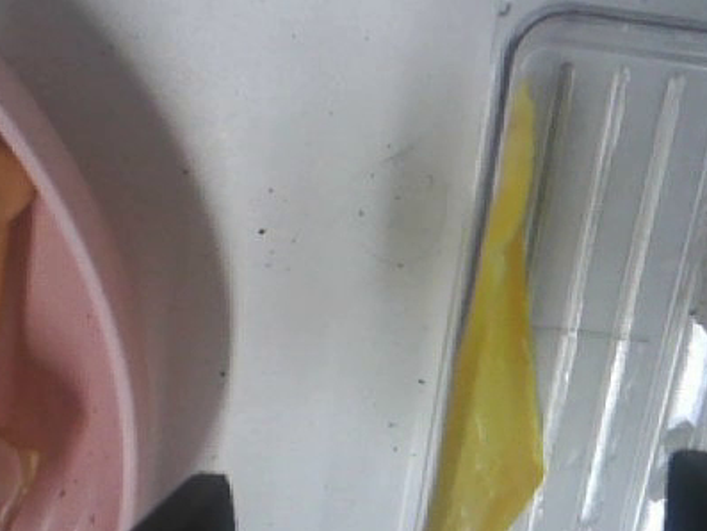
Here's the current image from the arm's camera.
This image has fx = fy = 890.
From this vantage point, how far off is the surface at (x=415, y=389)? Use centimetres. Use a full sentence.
Relative to the camera, the surface at (x=415, y=389) sits at a depth of 19.4 cm.

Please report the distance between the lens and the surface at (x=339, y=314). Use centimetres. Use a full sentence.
The surface at (x=339, y=314) appears at a camera distance of 19.1 cm.

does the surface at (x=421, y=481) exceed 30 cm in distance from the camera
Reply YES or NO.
NO

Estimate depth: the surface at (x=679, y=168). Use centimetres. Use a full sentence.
Along the camera's viewing axis, the surface at (x=679, y=168) is 17.5 cm out.

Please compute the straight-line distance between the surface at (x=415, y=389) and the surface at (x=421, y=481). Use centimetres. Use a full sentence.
A straight line from the surface at (x=415, y=389) to the surface at (x=421, y=481) would be 2.3 cm long.

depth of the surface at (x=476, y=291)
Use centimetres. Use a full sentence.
The surface at (x=476, y=291) appears at a camera distance of 18.6 cm.

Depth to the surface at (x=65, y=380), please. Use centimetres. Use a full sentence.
The surface at (x=65, y=380) appears at a camera distance of 19.5 cm.

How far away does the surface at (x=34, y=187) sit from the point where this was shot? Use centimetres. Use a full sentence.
The distance between the camera and the surface at (x=34, y=187) comes out to 18.0 cm.

